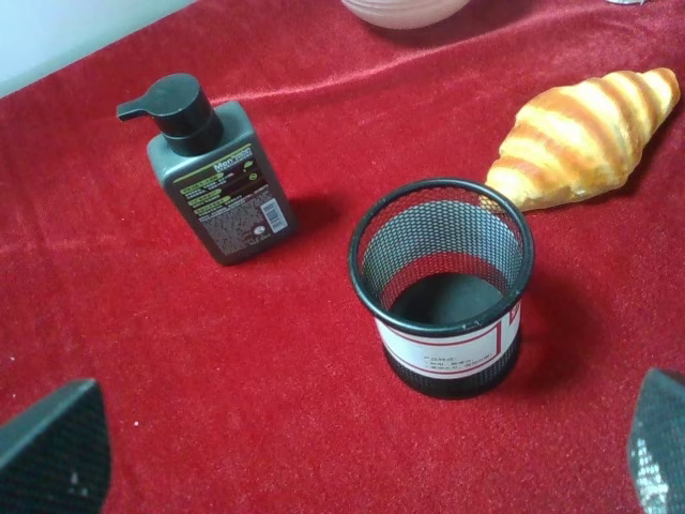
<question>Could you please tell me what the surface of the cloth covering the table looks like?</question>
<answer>Plush, velvety red fabric</answer>
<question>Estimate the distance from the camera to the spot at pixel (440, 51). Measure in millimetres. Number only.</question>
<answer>540</answer>
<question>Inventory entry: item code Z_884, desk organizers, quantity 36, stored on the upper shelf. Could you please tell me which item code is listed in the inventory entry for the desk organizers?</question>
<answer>The item code listed for the desk organizers is Z_884.</answer>
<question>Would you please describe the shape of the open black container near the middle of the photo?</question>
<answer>It is a cylinder with a round, open top.</answer>
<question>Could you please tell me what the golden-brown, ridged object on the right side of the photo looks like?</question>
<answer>It looks like a croissant.</answer>
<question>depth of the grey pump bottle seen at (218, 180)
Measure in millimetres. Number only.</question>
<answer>396</answer>
